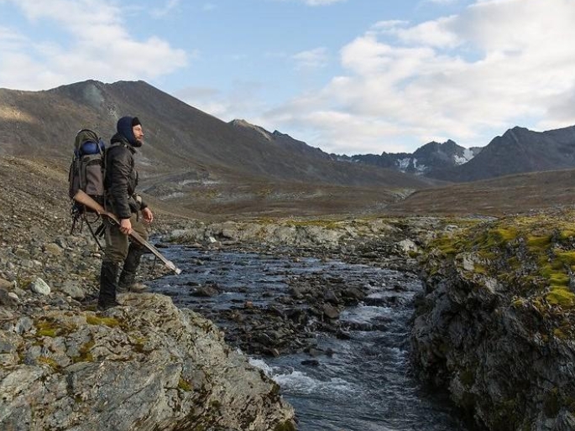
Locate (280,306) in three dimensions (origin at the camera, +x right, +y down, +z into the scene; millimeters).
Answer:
(-370, 4955, 25330)

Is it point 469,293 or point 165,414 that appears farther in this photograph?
point 469,293

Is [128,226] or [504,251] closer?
[128,226]

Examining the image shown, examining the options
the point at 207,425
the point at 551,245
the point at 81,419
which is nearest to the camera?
the point at 81,419

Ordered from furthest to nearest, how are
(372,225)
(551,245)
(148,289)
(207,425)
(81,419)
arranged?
1. (372,225)
2. (148,289)
3. (551,245)
4. (207,425)
5. (81,419)

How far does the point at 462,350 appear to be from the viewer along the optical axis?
15.2 meters

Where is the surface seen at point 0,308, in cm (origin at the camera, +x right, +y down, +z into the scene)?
(-876, 284, 1410)

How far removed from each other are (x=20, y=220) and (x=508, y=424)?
2982cm

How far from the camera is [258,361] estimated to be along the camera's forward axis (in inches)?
676

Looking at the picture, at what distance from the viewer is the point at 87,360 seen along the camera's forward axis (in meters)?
8.04

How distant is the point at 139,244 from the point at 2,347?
3.83 metres

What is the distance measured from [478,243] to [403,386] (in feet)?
23.4

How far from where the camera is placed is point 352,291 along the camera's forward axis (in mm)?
28797

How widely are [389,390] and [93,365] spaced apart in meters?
10.6

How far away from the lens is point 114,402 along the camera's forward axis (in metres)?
7.79

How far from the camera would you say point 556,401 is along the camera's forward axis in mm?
9962

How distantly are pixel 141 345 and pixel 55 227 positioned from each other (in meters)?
27.4

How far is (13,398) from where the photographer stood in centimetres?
694

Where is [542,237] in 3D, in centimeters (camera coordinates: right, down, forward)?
(843, 74, 1559)

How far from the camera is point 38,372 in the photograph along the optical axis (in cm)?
743

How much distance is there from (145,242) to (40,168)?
6581 centimetres

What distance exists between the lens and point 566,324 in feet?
34.5

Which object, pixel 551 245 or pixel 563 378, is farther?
pixel 551 245
